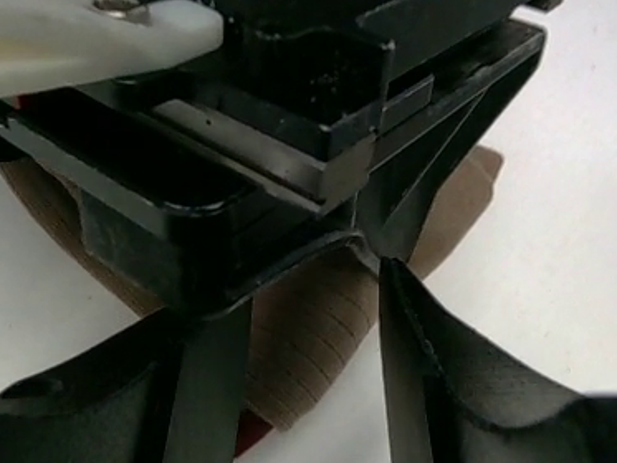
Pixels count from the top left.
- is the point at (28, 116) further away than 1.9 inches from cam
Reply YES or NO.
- YES
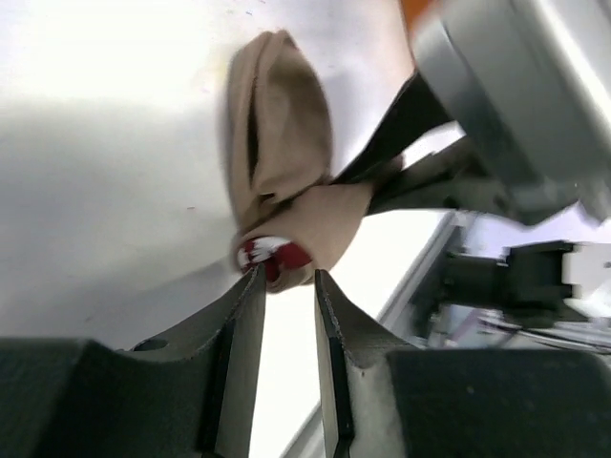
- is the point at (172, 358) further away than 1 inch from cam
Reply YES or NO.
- YES
